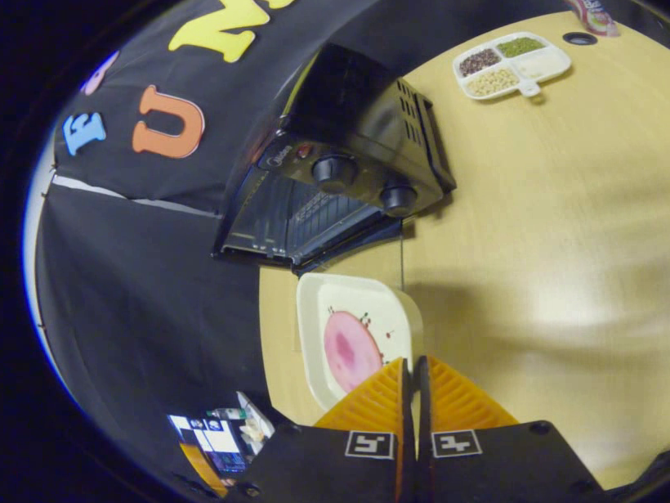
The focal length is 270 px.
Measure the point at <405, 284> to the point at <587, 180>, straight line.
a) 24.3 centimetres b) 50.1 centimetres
a
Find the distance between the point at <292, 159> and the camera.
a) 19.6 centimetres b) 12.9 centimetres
a
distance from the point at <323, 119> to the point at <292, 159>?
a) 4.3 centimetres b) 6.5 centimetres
a
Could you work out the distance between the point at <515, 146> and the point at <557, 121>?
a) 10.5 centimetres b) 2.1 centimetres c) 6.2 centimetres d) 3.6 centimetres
c
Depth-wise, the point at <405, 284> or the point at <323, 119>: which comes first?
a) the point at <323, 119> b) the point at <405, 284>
a
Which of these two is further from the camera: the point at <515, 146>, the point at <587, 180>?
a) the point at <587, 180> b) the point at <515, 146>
b
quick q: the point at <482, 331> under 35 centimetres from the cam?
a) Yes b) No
a
